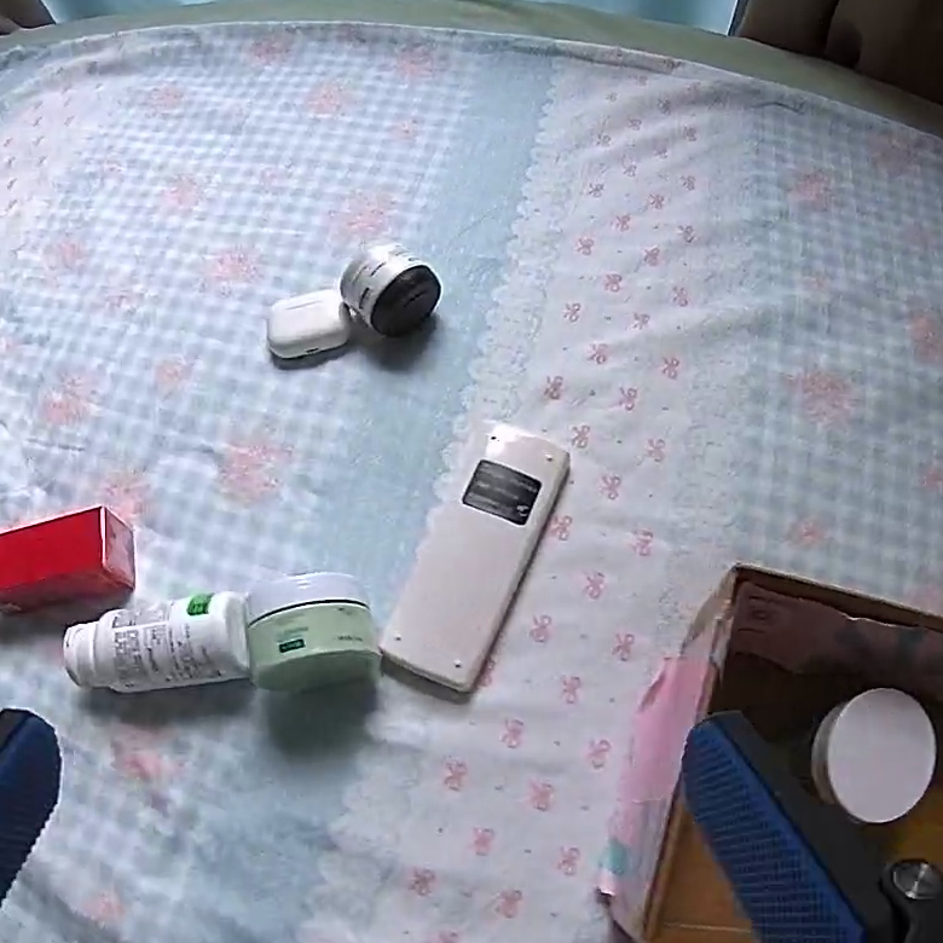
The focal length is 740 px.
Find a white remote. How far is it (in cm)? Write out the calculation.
Pixel: (481, 536)
Opposite edges: (421, 676), (525, 432)
Apparent span = sqrt((525 - 421)^2 + (676 - 432)^2) = 265 px
Actual span ≈ 15.5 cm
Distance from the camera = focal length * actual span / apparent span = 740 * 15.5 / 265 = 43.3 cm
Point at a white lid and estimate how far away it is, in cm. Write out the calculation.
Pixel: (273, 596)
Opposite edges: (247, 602), (361, 586)
Apparent span = sqrt((361 - 247)^2 + (602 - 586)^2) = 115 px
Actual span ≈ 5.9 cm
Distance from the camera = focal length * actual span / apparent span = 740 * 5.9 / 115 = 38.0 cm
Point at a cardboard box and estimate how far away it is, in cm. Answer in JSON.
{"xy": [776, 651], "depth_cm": 34.7}
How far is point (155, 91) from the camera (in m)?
0.65
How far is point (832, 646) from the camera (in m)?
0.32
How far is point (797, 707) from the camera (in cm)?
34.9
